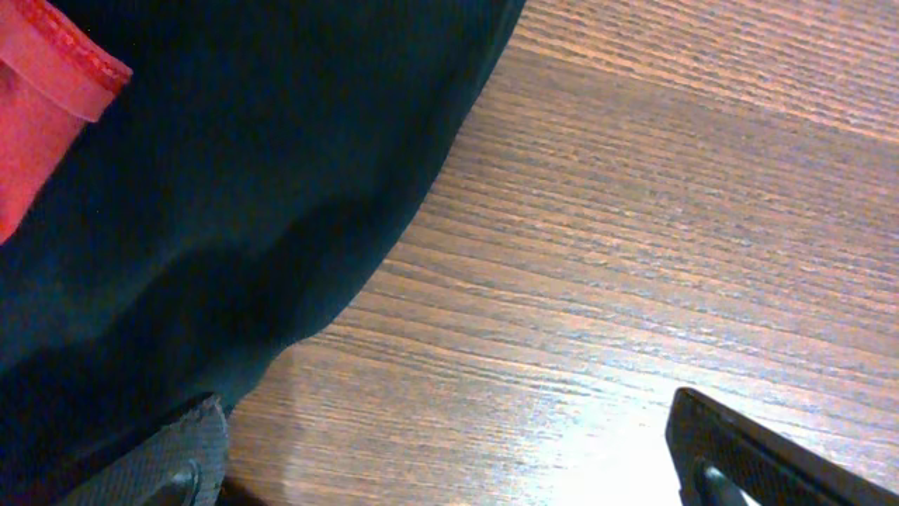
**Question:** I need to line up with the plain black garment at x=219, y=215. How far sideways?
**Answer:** left 0.064 meters

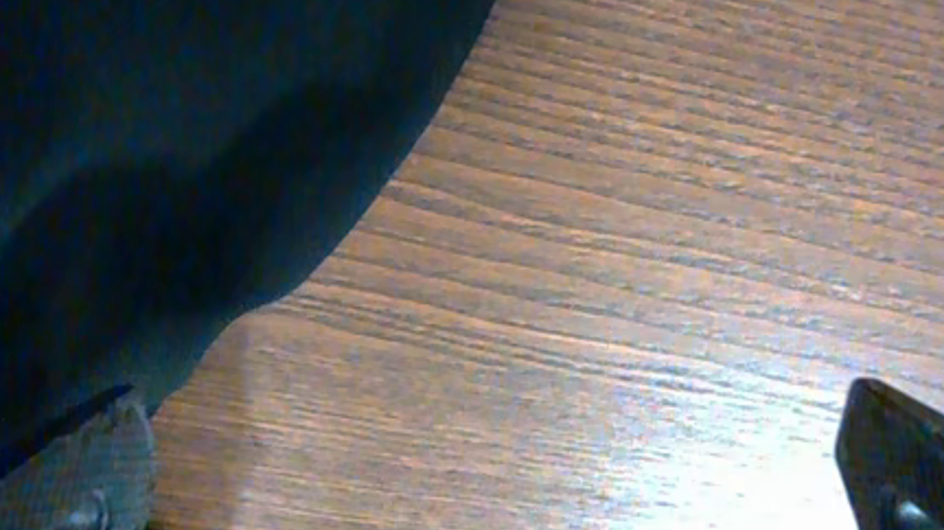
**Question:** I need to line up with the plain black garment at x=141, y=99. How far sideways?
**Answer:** left 0.063 meters

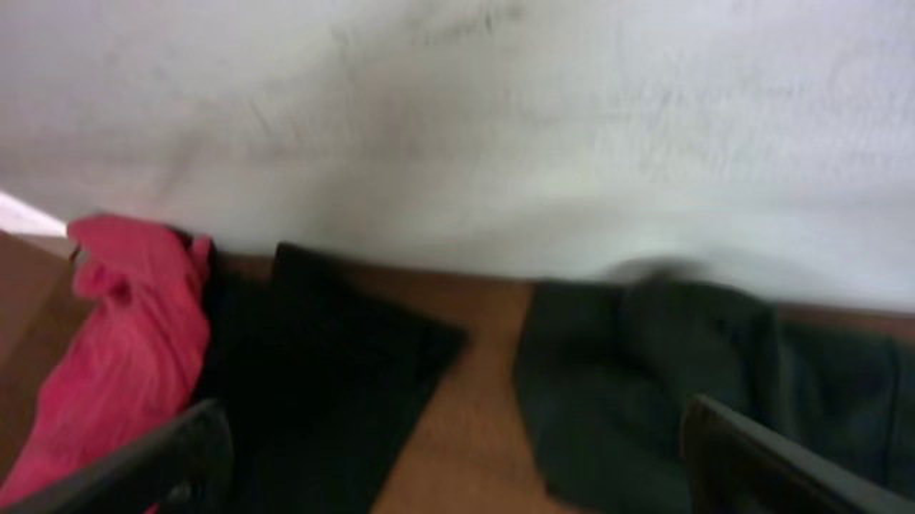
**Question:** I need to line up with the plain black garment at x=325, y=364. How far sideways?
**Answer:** left 0.082 meters

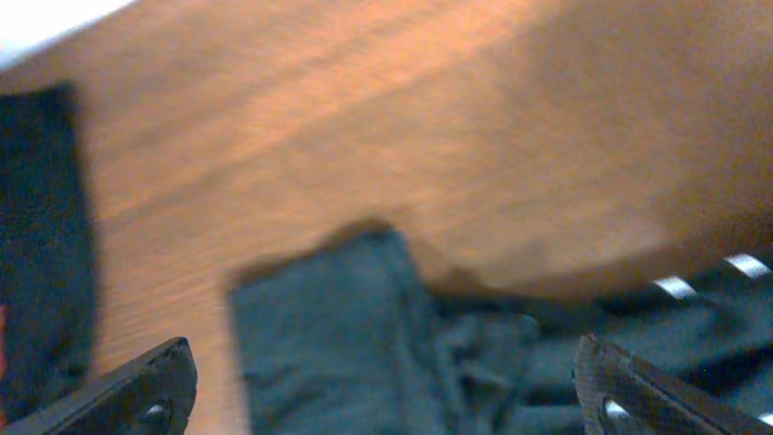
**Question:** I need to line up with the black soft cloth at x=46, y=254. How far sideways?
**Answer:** left 0.270 meters

